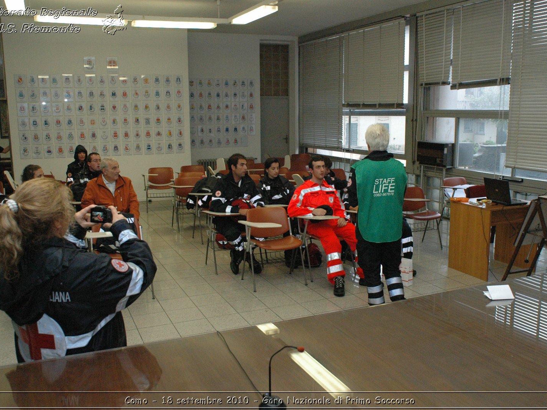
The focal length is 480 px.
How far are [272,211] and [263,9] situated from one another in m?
3.49

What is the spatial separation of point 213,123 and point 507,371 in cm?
1055

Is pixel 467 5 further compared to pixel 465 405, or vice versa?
pixel 467 5

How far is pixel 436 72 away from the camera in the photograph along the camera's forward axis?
7.86 m

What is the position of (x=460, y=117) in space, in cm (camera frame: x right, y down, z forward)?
(294, -138, 761)

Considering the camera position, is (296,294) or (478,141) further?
(478,141)

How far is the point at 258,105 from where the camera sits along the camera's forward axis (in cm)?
1191

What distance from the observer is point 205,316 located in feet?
14.4

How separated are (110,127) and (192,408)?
943cm

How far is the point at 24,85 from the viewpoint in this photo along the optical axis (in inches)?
366

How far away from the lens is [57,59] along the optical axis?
946 centimetres

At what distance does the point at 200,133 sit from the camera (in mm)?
11527

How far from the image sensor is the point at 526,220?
16.4 feet

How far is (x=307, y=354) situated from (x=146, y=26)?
7354 mm

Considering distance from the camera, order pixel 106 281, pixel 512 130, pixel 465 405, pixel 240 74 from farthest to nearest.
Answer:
pixel 240 74 > pixel 512 130 > pixel 106 281 > pixel 465 405

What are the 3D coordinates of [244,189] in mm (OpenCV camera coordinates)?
(-351, -183, 5783)

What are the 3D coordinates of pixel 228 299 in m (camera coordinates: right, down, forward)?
(-0.45, 0.94, 4.82)

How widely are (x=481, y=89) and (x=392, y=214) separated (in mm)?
4729

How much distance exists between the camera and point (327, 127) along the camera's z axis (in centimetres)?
1120

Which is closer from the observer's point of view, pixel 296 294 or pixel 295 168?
pixel 296 294

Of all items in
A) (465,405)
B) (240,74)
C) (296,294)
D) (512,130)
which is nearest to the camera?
(465,405)

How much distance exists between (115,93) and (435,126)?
6.34 metres

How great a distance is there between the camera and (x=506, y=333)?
186cm
